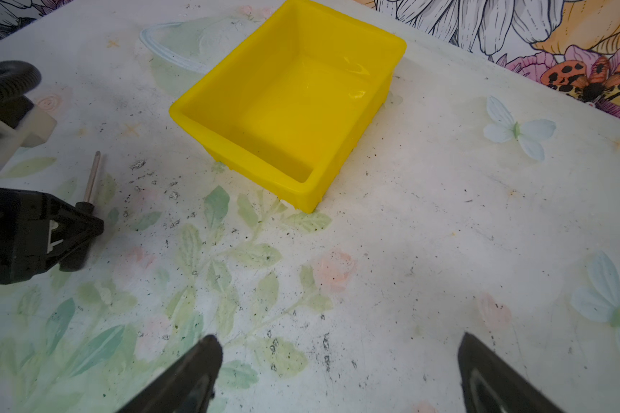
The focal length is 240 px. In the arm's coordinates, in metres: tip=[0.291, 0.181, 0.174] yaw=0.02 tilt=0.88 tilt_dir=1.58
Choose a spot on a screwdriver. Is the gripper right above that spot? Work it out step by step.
Screwdriver: at (73, 262)
Going straight down, the gripper lands at: (334, 330)
Offset right in the image ≈ -0.275 m
Offset up in the image ≈ 0.063 m
Image right, in the arm's axes = (cos(yaw), sin(yaw)) = (cos(0.02), sin(0.02)) = (1.000, 0.020)
Image up, in the arm's axes = (-sin(yaw), cos(yaw)) = (-0.020, 1.000)
Move = offset right × image right + offset up × image up = -0.275 × (1.000, 0.020) + 0.063 × (-0.020, 1.000) = (-0.276, 0.058) m
Goal = tip + move = (0.291, 0.181) + (-0.276, 0.058) = (0.015, 0.239) m
Length of the move = √((-0.276)² + 0.058²) = 0.282 m
Lined up (within 0.02 m)? 0.282 ≥ 0.02, so no
